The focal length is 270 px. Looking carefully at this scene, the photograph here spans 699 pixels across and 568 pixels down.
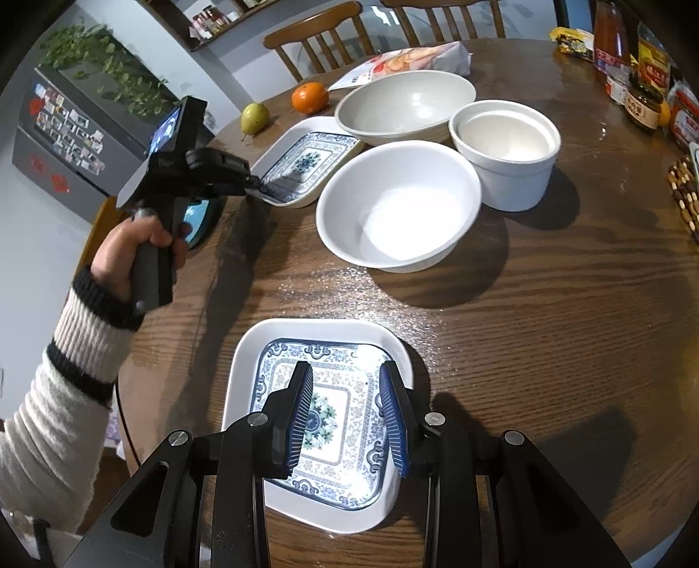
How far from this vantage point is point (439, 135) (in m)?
0.179

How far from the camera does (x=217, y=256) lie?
309mm

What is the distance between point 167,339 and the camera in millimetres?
298

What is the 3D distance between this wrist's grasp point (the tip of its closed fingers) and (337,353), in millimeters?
61

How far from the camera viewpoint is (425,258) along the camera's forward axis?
0.463ft

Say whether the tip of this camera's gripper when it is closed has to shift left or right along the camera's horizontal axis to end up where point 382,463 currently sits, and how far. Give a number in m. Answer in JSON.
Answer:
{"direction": "right", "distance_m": 0.021}

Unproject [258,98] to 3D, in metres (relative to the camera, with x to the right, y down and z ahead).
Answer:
(-0.491, -1.116, 1.134)

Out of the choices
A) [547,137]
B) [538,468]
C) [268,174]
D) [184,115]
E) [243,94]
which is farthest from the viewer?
[243,94]

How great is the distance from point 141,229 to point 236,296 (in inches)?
4.86

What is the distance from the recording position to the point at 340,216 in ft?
0.663

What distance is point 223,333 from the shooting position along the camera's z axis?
25.3 cm

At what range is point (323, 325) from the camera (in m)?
0.191

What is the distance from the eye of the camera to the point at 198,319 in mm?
280

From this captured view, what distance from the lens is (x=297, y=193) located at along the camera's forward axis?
11.11 inches

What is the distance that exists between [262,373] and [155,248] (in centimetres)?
13.8

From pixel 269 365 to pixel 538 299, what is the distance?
0.679 feet

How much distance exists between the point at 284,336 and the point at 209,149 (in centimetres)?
17.9

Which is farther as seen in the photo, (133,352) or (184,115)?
(133,352)

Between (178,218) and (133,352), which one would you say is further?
(133,352)

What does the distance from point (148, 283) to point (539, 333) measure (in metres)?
0.288

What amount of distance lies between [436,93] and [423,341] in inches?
10.15

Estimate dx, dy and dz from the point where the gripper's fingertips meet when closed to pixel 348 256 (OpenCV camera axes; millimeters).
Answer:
(0, -63, 35)

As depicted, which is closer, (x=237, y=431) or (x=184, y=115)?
(x=237, y=431)

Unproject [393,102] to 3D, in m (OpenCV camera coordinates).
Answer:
(0.053, -0.222, 0.242)

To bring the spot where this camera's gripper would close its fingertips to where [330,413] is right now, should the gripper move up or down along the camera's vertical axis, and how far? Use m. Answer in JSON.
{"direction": "down", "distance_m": 0.042}

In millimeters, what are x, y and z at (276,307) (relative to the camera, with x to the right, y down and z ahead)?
(-63, 8, 235)

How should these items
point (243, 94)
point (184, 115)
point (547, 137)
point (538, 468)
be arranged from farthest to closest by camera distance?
point (243, 94)
point (184, 115)
point (547, 137)
point (538, 468)
